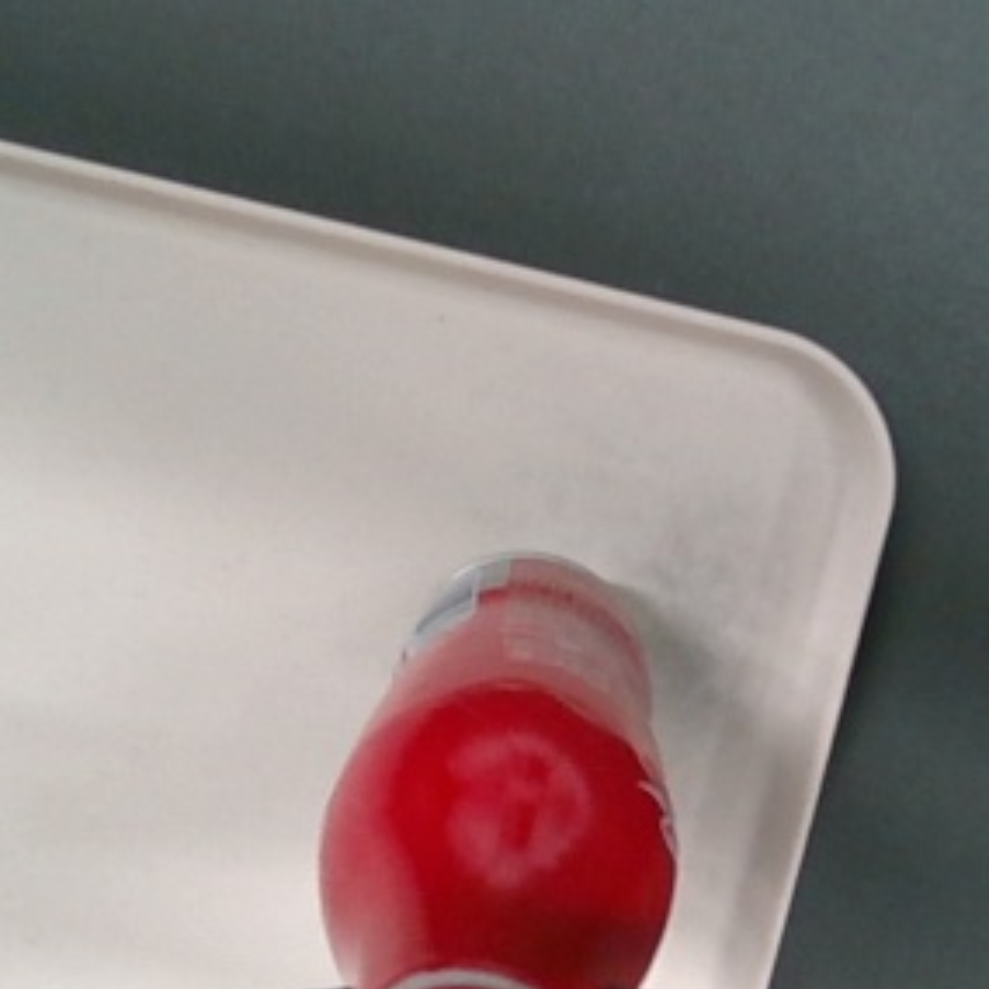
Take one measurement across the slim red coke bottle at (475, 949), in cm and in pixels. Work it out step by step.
Actual size ≈ 3.9 cm
Edge pixels: (330, 944), (649, 957)
Size in the image = sqrt((649 - 330)^2 + (957 - 944)^2) = 319 px
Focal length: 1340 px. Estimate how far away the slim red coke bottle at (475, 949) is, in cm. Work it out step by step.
Depth = focal length * actual size / size in the image = 1340 * 3.9 / 319 = 16.4 cm
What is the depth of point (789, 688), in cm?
31.4
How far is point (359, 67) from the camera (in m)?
0.309
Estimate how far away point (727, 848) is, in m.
0.316
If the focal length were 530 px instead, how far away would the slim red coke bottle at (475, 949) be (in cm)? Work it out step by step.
Depth = focal length * actual size / size in the image = 530 * 3.9 / 319 = 6.5 cm
